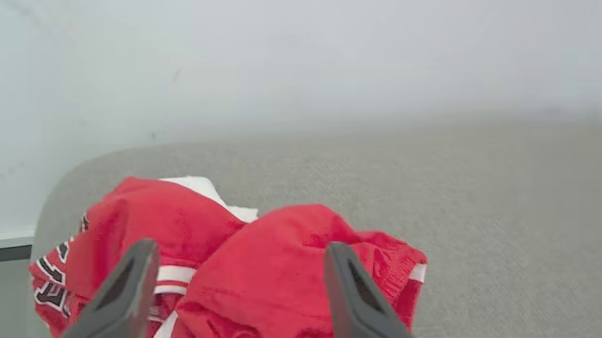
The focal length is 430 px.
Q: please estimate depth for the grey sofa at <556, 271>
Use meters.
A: 0.384 m
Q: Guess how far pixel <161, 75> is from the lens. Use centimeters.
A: 51.0 cm
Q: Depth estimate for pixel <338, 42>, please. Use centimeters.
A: 54.9 cm
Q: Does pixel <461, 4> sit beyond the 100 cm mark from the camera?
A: no
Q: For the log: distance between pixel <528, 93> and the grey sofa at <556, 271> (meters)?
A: 0.383 m
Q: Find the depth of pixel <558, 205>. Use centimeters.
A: 43.7 cm
